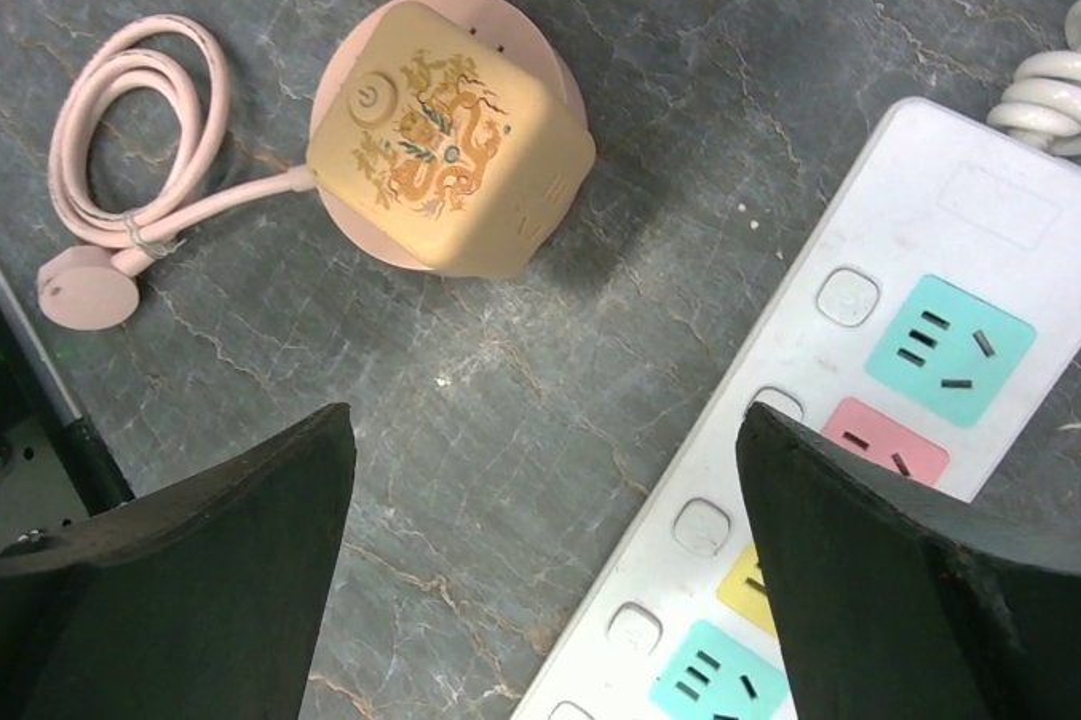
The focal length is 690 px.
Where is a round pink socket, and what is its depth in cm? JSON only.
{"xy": [473, 8], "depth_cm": 23.7}
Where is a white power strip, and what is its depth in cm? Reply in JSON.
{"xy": [976, 249], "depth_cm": 19.4}
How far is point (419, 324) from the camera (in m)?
0.28
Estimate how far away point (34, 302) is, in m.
0.34
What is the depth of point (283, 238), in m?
0.29
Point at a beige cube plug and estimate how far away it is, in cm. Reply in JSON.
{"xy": [449, 152], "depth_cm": 17.7}
